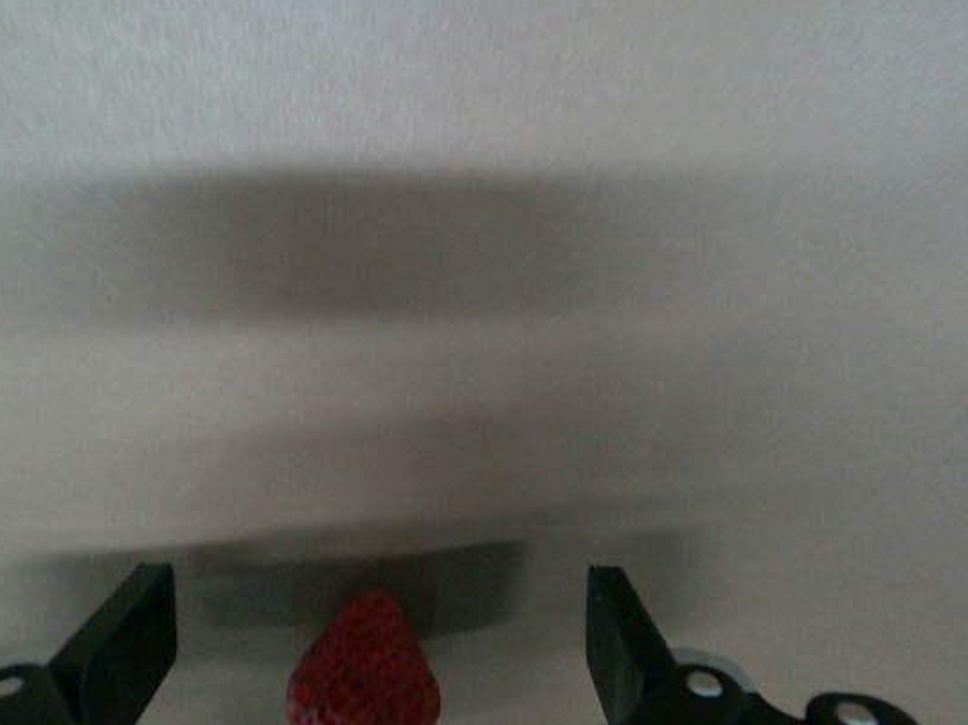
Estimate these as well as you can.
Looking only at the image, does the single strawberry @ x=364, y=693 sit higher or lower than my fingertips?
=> lower
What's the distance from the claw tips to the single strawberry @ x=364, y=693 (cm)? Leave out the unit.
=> 2.9
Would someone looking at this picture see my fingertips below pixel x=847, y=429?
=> yes
